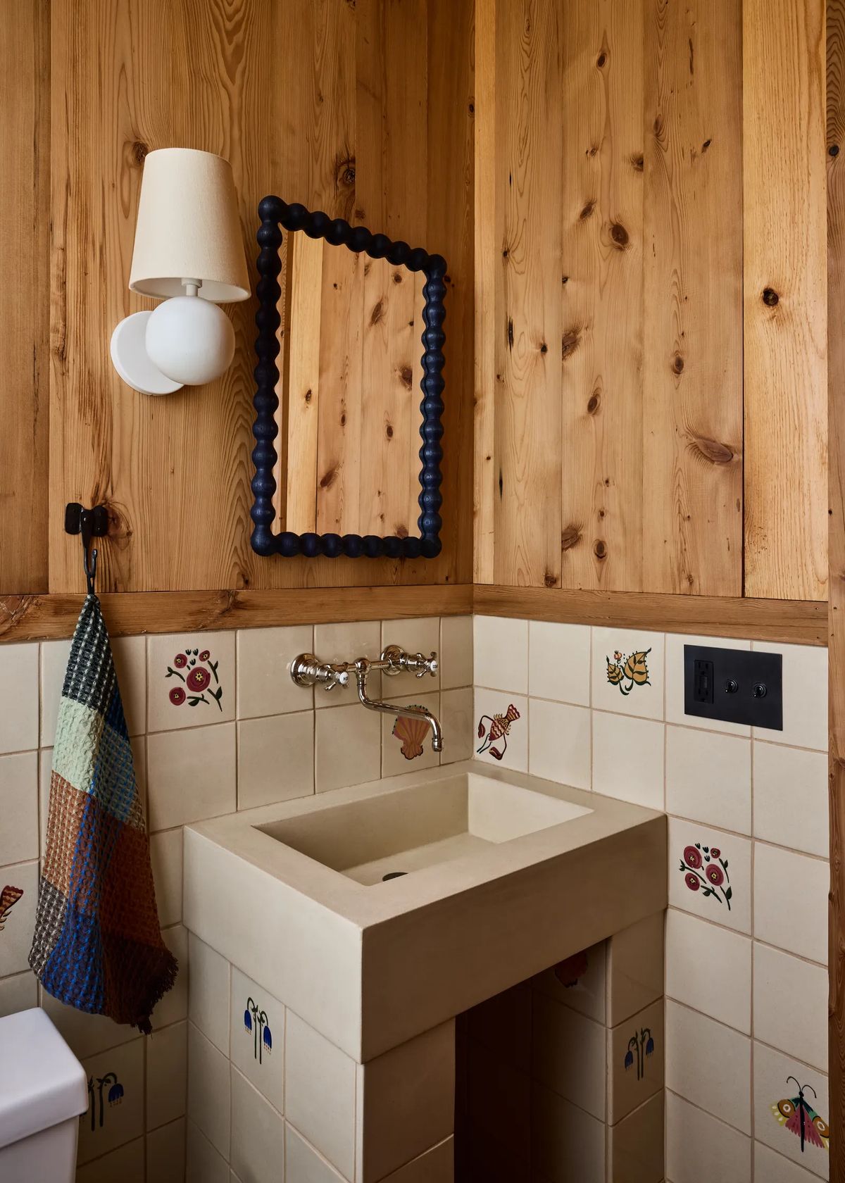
Query: What's farther from the viewpoint: the black beaded mirror frame located at (271,377) or the patchwork knit towel located at (97,850)? Format: JSON
Result: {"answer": "black beaded mirror frame"}
Query: Straight-line distance, the black beaded mirror frame located at (271,377) to the black switch plate located at (734,685) (meters)? Format: JSON
Result: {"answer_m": 0.83}
Query: Using depth, how far is the rectangular mirror located at (344,389) from the patchwork knit towel located at (97,850) (meters)? Format: JSON
Result: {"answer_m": 0.81}
